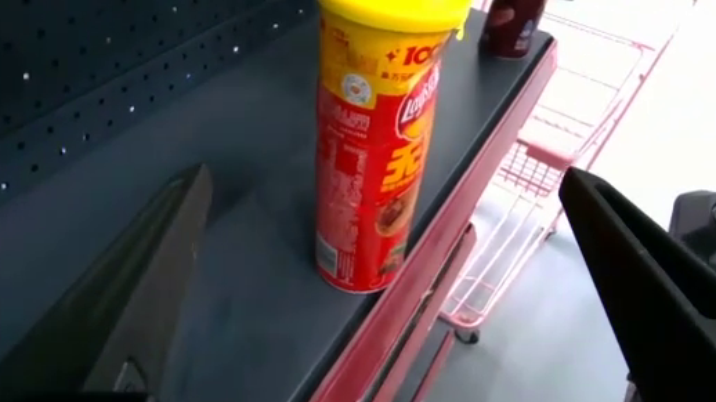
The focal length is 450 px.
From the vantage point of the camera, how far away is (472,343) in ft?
4.364

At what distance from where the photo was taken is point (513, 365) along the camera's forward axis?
4.265ft

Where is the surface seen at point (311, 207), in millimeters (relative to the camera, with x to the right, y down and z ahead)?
(-40, 7, 387)

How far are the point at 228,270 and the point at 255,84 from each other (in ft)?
0.835

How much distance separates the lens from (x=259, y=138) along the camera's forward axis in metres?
0.447

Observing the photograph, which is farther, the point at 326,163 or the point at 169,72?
the point at 169,72

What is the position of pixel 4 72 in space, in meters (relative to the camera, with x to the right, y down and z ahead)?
(-0.262, -0.095, 0.330)

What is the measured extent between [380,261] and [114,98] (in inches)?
11.67

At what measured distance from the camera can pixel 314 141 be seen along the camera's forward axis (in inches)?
17.64

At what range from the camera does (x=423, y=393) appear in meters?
1.152

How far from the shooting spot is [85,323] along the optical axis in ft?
0.238

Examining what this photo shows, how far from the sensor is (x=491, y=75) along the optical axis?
21.96 inches

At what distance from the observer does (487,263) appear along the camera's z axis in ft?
4.793

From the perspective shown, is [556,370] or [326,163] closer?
[326,163]

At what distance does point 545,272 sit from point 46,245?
1.483 meters

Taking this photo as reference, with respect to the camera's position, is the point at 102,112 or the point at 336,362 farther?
the point at 102,112

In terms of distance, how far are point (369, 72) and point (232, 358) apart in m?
0.201
